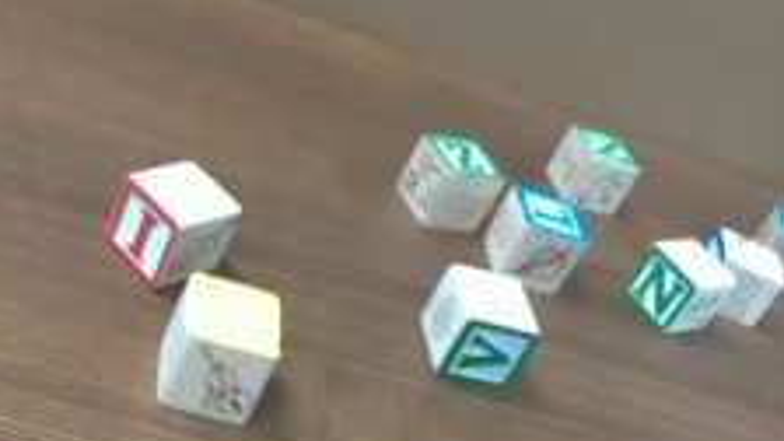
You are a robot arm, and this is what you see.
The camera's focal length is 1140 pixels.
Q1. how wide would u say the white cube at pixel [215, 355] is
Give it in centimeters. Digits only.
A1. 3.4

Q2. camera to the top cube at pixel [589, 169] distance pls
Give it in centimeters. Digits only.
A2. 55.5

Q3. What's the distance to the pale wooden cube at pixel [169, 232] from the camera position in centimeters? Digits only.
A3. 37.8

